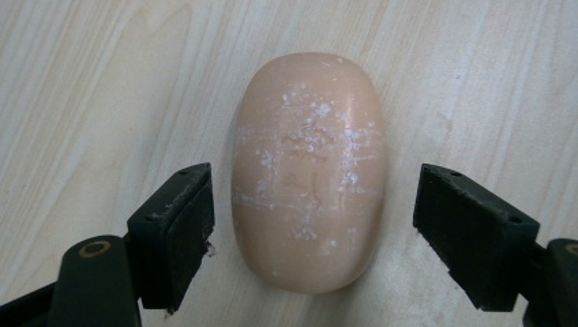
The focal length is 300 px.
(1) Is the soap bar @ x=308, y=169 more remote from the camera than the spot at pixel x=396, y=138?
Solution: no
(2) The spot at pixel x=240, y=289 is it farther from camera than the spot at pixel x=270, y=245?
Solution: yes
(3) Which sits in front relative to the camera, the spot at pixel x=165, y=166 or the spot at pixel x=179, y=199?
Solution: the spot at pixel x=179, y=199
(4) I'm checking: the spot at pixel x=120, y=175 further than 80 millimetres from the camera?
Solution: yes
